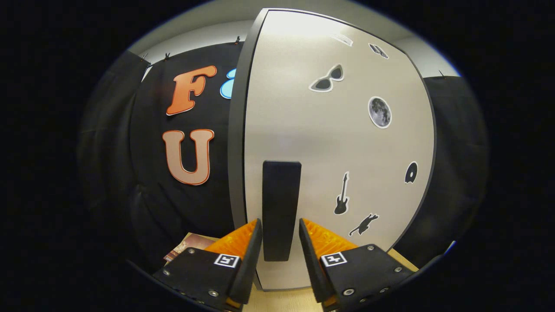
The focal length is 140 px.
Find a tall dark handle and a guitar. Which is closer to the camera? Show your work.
Tall dark handle: pixel (281, 207), depth: about 11.5 cm
Guitar: pixel (341, 199), depth: about 14.6 cm
Comparison: 11.5 < 14.6
Answer: tall dark handle
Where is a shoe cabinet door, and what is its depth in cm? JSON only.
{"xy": [347, 147], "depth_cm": 13.3}
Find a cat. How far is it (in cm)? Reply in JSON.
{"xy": [364, 225], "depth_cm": 16.1}
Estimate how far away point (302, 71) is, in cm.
11.2
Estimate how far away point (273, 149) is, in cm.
12.7
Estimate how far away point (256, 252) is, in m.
0.089
